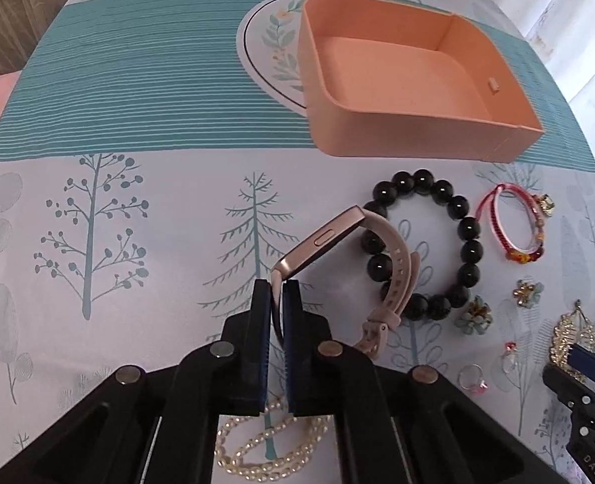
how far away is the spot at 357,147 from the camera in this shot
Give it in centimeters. 18.0 centimeters.
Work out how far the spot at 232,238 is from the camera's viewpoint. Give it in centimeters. 16.7 centimeters.
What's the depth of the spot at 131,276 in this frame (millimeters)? 153 millimeters.
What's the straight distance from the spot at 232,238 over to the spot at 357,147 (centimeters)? 9.3 centimeters.
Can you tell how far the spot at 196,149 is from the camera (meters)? 0.179 meters.
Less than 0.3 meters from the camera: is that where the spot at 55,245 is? Yes.
